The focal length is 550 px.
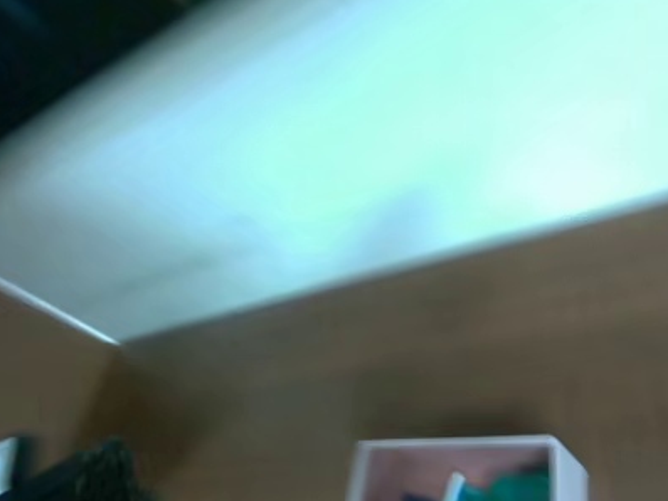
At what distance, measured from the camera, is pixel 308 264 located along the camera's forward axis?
0.815 metres

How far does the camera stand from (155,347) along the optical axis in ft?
3.435

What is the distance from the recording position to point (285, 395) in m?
0.769

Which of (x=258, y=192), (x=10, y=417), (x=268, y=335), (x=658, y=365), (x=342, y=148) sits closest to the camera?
(x=658, y=365)

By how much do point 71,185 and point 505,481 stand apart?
652 millimetres

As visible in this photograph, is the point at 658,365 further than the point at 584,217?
No

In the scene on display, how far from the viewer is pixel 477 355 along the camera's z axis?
622 mm

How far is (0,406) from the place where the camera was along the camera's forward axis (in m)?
0.946

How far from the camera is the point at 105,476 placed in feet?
0.285

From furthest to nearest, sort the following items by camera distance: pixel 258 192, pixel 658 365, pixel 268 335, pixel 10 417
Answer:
1. pixel 10 417
2. pixel 268 335
3. pixel 258 192
4. pixel 658 365

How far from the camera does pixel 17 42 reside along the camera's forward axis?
73.0cm

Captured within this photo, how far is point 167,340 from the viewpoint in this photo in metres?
1.040

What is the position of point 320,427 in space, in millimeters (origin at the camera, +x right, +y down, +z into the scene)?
(-15, 228, 698)

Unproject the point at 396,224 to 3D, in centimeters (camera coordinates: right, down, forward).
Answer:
(8.3, -3.3, 70.9)

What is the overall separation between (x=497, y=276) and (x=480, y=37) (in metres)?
0.305

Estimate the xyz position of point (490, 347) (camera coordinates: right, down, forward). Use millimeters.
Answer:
(183, 113, 617)

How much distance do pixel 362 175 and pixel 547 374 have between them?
1.006ft

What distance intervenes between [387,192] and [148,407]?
574mm

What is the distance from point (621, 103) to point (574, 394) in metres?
0.292

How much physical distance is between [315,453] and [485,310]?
0.906 feet

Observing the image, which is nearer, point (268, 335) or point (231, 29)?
point (231, 29)

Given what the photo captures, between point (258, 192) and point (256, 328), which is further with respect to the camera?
point (256, 328)

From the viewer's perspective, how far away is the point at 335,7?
0.489 metres
